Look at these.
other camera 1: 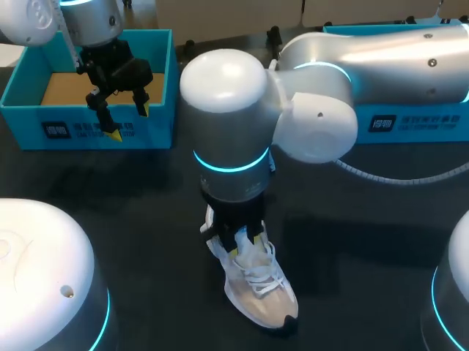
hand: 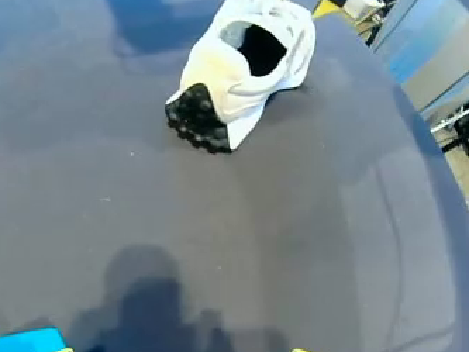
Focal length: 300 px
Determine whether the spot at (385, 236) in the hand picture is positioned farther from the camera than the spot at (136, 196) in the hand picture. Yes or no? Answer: Yes.
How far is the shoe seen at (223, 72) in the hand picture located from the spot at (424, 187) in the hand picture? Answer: 35.1 centimetres.
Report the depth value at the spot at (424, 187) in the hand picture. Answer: 40.5 centimetres.
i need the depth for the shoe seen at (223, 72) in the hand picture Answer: 27.9 centimetres.
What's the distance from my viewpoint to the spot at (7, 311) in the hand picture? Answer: 20.5 centimetres.
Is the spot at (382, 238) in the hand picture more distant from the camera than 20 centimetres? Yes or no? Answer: Yes.
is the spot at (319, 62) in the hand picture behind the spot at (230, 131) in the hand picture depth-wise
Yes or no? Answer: Yes.
